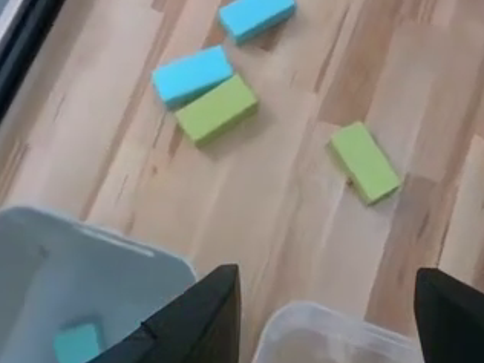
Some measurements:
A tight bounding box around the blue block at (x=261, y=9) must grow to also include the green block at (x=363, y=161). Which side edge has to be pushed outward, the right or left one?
right
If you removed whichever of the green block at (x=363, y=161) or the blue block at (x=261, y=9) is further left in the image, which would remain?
the green block
